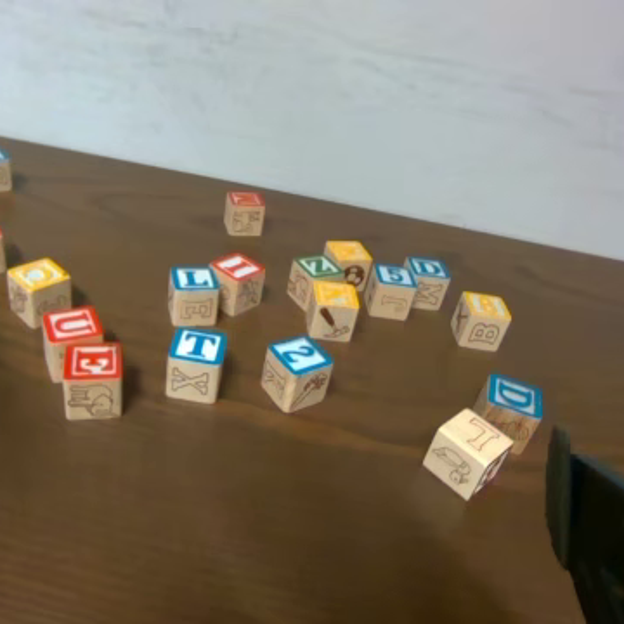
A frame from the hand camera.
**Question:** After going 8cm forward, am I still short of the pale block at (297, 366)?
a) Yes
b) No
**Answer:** a

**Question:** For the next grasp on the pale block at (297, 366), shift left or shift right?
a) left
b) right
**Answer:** b

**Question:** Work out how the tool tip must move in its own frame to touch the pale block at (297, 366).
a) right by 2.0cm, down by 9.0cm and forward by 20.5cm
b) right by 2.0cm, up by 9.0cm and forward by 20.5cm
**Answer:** a

